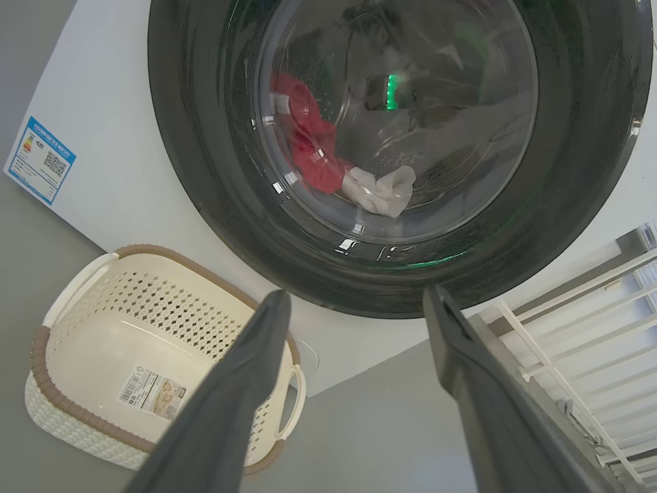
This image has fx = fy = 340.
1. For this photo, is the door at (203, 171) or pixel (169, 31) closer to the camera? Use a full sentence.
Measured from the camera, the closer of the door at (203, 171) and pixel (169, 31) is pixel (169, 31).
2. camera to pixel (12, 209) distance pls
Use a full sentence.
Judging by eye, pixel (12, 209) is 45.2 centimeters from the camera.
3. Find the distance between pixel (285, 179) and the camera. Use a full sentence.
Seen from the camera, pixel (285, 179) lies at a depth of 39.2 centimeters.
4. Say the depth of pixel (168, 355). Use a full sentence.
From the viewpoint of this photo, pixel (168, 355) is 49.8 centimeters away.
